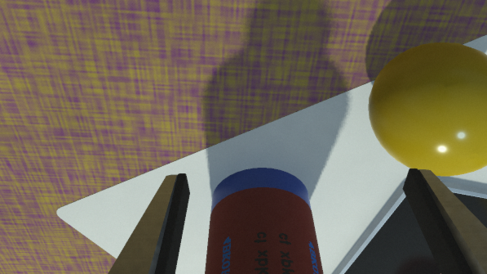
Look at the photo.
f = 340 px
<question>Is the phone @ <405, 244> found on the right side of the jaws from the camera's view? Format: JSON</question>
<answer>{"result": true}</answer>
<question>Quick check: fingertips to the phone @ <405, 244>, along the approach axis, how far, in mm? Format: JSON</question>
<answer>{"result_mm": 73}</answer>
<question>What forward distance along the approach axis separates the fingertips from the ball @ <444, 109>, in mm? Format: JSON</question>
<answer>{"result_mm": 31}</answer>
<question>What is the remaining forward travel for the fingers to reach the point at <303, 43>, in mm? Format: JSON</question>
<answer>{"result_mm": 80}</answer>
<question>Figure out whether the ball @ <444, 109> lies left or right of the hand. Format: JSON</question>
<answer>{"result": "right"}</answer>
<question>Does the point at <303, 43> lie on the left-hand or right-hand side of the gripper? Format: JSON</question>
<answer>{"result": "right"}</answer>
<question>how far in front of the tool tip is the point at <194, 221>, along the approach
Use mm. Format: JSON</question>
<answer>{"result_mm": 78}</answer>
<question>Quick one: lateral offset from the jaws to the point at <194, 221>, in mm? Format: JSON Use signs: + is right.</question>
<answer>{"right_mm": -53}</answer>
